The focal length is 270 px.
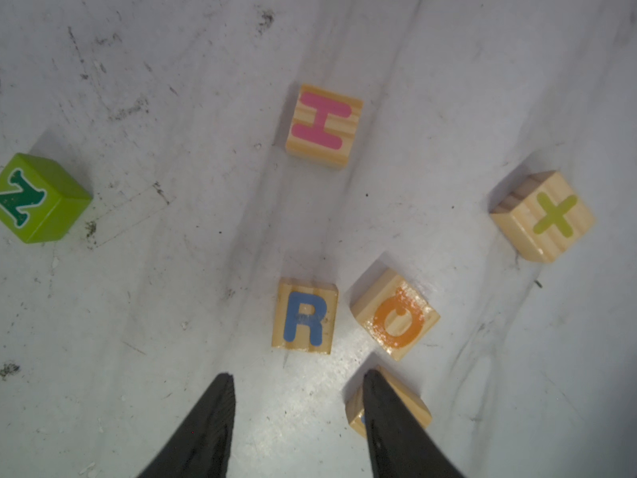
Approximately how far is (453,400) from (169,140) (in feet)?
0.652

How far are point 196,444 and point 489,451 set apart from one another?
0.165m

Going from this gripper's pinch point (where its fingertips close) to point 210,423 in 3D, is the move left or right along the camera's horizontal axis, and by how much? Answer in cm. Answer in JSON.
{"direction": "left", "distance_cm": 2.1}

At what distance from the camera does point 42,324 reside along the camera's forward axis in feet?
0.445

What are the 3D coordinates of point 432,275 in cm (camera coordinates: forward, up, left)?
(14.6, -1.8, -5.9)

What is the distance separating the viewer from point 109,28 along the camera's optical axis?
0.417 feet

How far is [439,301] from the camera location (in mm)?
148

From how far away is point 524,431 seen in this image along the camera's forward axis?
6.13 inches

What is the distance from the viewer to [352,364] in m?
0.147

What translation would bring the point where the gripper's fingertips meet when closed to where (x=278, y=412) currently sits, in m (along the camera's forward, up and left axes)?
(0.051, -0.040, 0.015)

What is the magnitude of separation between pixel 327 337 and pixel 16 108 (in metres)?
0.197

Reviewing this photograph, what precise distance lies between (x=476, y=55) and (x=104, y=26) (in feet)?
0.623

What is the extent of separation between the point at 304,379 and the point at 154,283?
0.312 ft

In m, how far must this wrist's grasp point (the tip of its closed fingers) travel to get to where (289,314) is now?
0.038

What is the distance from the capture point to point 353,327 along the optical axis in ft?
0.478

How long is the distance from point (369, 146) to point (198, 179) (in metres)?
0.090

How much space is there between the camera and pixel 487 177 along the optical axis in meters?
0.145

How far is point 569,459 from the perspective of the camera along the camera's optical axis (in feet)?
0.520

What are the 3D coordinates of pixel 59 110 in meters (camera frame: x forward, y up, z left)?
(0.128, 0.063, 0.137)

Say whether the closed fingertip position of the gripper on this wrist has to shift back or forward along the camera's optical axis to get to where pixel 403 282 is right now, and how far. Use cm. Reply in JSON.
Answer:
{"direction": "forward", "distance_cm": 3.6}

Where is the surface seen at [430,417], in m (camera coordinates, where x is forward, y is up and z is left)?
(0.138, -0.082, -0.054)

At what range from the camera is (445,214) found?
0.474 ft
